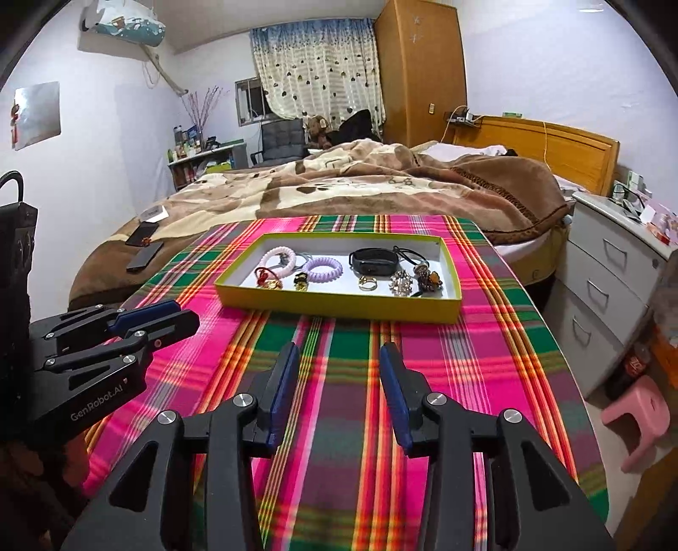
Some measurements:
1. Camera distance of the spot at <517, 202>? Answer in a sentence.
The spot at <517, 202> lies at roughly 68.8 cm from the camera.
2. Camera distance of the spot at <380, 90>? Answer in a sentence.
The spot at <380, 90> lies at roughly 211.0 cm from the camera.
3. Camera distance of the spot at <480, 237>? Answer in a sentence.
The spot at <480, 237> lies at roughly 42.5 cm from the camera.
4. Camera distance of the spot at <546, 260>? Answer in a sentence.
The spot at <546, 260> lies at roughly 66.8 cm from the camera.
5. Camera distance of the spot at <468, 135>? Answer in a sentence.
The spot at <468, 135> lies at roughly 159.3 cm from the camera.
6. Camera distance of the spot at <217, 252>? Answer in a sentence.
The spot at <217, 252> lies at roughly 45.2 cm from the camera.
